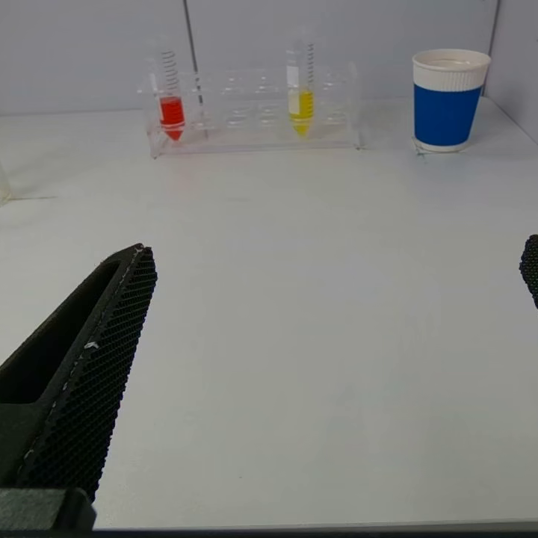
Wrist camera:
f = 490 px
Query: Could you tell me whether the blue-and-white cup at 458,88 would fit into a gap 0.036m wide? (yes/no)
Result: No
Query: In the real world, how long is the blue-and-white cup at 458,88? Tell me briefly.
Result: Around 0.110m, longest side.
